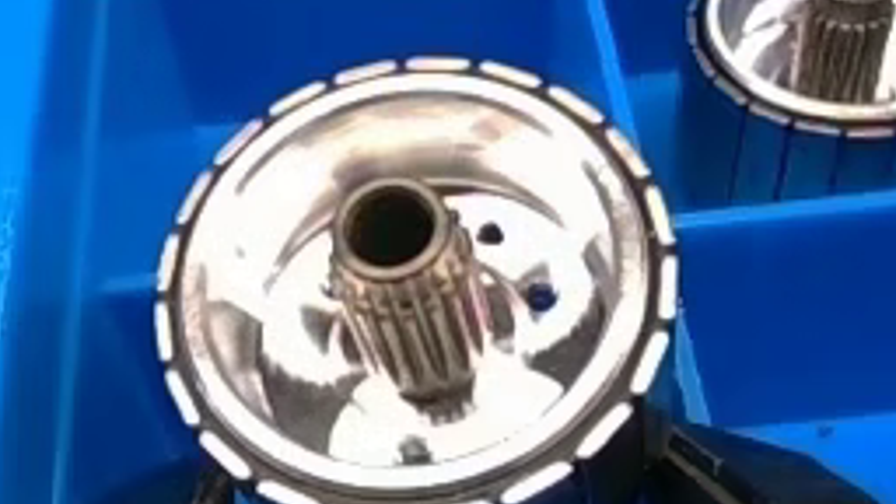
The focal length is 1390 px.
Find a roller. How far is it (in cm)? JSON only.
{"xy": [418, 323], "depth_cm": 9.7}
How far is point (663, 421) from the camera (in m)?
0.102
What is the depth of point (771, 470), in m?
0.092
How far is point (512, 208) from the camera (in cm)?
10.6
